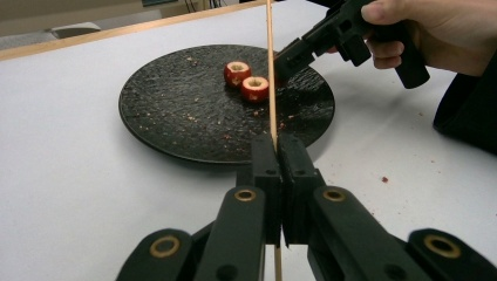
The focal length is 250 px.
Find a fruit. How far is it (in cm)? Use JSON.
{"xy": [237, 69], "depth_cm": 28.4}
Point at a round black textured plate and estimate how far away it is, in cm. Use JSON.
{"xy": [186, 114], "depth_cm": 24.0}
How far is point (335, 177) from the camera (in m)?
0.21
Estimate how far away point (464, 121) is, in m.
0.23
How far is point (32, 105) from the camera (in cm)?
25.7
